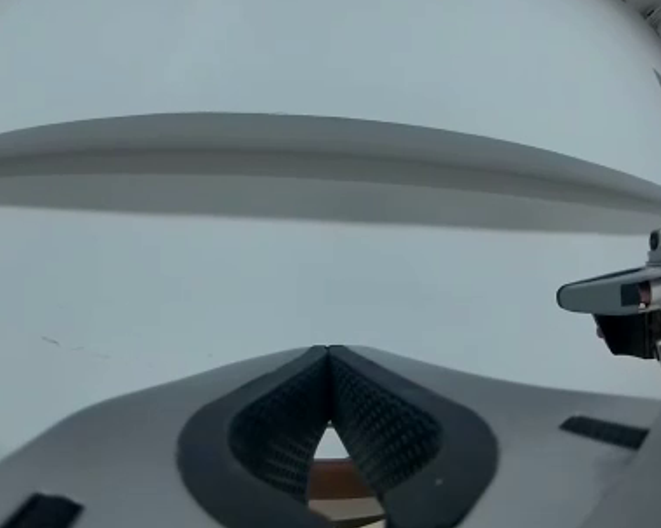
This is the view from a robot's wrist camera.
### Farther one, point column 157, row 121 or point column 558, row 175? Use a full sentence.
Out of point column 157, row 121 and point column 558, row 175, the one further from the camera is point column 558, row 175.

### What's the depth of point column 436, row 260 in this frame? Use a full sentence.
In camera coordinates, point column 436, row 260 has a depth of 59.9 cm.

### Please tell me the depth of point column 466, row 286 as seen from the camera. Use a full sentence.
The estimated depth of point column 466, row 286 from the camera is 60.7 cm.

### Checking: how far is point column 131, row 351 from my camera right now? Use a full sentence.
Along the camera's viewing axis, point column 131, row 351 is 52.1 cm out.

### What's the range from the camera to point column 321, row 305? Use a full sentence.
From the viewpoint of this photo, point column 321, row 305 is 56.9 cm away.

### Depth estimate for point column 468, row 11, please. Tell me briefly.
The scene depth at point column 468, row 11 is 44.8 cm.

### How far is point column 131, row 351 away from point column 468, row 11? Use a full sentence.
The distance from point column 131, row 351 to point column 468, row 11 is 119.1 cm.

